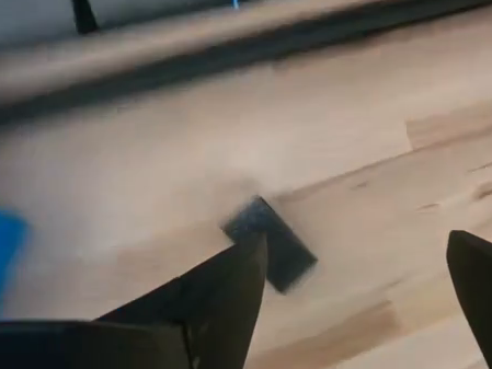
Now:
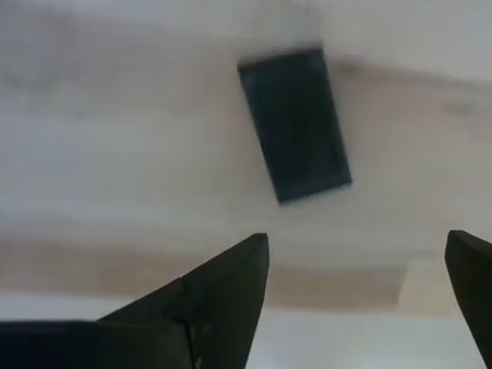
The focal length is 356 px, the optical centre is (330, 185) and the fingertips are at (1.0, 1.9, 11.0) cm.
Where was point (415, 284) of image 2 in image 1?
[403, 307]
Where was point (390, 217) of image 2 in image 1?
[357, 270]
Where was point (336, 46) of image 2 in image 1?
[270, 189]
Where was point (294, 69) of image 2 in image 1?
[252, 214]
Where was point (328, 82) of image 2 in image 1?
[275, 212]
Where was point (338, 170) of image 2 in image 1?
[301, 257]
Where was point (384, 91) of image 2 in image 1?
[310, 199]
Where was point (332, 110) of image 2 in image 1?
[285, 226]
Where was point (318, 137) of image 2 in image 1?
[282, 244]
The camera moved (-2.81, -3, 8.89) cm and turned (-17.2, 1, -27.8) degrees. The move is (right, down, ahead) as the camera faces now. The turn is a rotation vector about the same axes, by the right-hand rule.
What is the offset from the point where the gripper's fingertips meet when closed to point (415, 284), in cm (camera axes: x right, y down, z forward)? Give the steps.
In image 1: (403, 307)
Lens distortion: small
With the camera's turn undone = (403, 307) rotated by (17.2, -1, 27.8) degrees = (356, 216)
Shift in y = 216 - 284 = -68 px
Pixels from centre = 216 - 185 = 31 px
Depth = (focal length × move down - pixels from centre × move ahead) / shift = (356 × (-3) - 31 × 8.89) / (-68) = (-1068 - 275.59) / (-68) = -1343.59 / (-68) = 19.8 cm
Right of the camera = (x - centre x) × depth / focal length = (415 - 330) × 19.8 / 356 = 4.7 cm
Down from the camera = (y - centre y) × depth / focal length = (284 - 185) × 19.8 / 356 = 5.5 cm
Offset = (right, down, depth) - fingertips = (4.7, 5.5, 19.8) - (1.0, 1.9, 11.0) = (3.7, 3.6, 8.8) cm
Between the fingers? no
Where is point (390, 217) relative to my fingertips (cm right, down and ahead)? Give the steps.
In image 1: (357, 270)
Lens distortion: small
With the camera's turn undone = (357, 270) rotated by (17.2, -1, 27.8) degrees = (334, 167)
Shift in x = 334 - 390 = -56 px
Pixels from centre = 334 - 330 = 4 px
Depth = (focal length × move right - pixels from centre × move ahead) / shift = (356 × (-2.81) - 4 × 8.89) / (-56) = (-1000.36 - 35.56) / (-56) = -1035.92 / (-56) = 18.5 cm
Right of the camera = (x - centre x) × depth / focal length = (390 - 330) × 18.5 / 356 = 3.1 cm
Down from the camera = (y - centre y) × depth / focal length = (217 - 185) × 18.5 / 356 = 1.7 cm
Offset = (right, down, depth) - fingertips = (3.1, 1.7, 18.5) - (1.0, 1.9, 11.0) = (2.1, -0.2, 7.5) cm
Between the fingers? no
